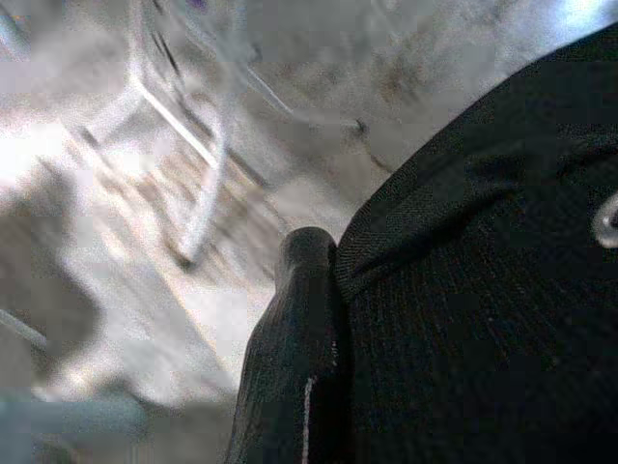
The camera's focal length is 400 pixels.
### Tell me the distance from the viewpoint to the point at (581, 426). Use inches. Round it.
approx. 2 in

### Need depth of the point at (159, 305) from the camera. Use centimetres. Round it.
approx. 84 cm

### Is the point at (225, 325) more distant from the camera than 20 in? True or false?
true

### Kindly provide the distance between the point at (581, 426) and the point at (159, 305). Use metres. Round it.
approx. 0.88 m

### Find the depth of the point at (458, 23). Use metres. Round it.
approx. 1.24 m

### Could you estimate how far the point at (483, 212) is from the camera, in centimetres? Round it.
approx. 6 cm

